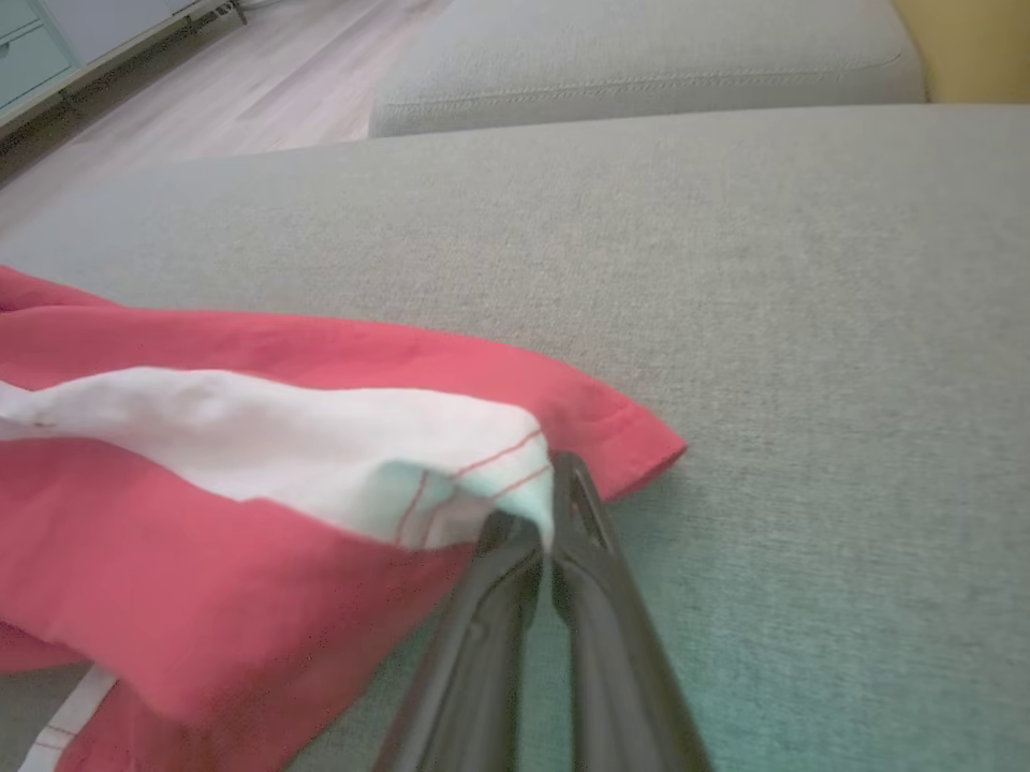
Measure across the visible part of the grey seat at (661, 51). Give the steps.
Actual size: about 50.0 cm
Opposite edges: (395, 69), (908, 36)
Apparent size = sqrt((908 - 395)^2 + (69 - 36)^2) = 514 px
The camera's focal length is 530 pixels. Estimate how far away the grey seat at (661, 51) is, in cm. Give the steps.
Depth = focal length * actual size / apparent size = 530 * 50.0 / 514 = 51.6 cm
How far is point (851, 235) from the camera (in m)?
0.21
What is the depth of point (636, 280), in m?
0.22
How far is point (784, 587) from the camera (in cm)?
14.1
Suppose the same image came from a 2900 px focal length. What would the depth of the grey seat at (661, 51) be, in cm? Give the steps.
Depth = focal length * actual size / apparent size = 2900 * 50.0 / 514 = 282.1 cm
